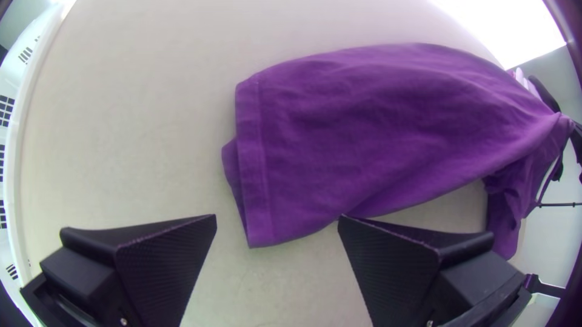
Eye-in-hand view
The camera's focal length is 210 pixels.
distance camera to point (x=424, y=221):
17.2 centimetres
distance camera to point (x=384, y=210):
13.2 centimetres
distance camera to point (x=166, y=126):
14.1 centimetres
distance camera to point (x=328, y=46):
16.8 centimetres
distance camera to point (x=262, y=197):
12.6 centimetres
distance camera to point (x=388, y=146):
12.9 centimetres
